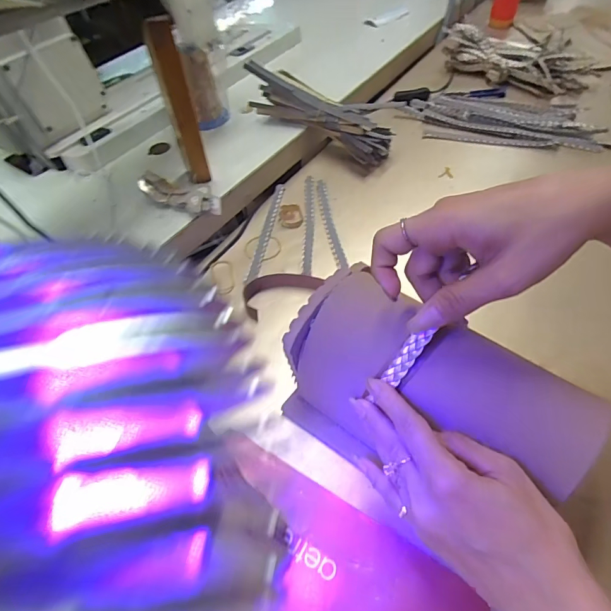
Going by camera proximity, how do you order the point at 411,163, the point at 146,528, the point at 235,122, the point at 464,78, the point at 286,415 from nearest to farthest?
the point at 146,528
the point at 286,415
the point at 411,163
the point at 235,122
the point at 464,78

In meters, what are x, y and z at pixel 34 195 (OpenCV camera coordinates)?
(-0.377, -0.153, 0.536)

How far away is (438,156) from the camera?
0.570m

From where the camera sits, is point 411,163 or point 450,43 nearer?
point 411,163

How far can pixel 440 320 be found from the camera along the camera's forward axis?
0.236 m

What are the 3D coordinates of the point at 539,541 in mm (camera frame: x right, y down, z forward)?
(119, 120, 197)

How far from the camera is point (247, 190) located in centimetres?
55.0

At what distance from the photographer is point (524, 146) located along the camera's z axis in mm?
564

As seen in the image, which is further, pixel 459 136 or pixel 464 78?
pixel 464 78

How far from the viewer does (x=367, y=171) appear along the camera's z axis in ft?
1.848

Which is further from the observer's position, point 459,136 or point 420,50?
point 420,50

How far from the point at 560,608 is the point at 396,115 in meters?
0.646

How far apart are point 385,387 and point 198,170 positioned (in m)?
0.393

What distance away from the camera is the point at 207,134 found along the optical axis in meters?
0.608

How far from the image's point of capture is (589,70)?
2.132ft

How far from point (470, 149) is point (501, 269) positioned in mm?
444

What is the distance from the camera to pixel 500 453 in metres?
0.230

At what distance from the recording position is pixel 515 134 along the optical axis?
0.571 m

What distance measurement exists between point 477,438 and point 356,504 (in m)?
0.121

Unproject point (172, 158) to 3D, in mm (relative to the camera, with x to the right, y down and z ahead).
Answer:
(-201, -220, 579)

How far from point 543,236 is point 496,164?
0.413 m

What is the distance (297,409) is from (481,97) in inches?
24.13

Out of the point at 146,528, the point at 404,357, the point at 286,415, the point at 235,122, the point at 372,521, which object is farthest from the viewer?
the point at 235,122
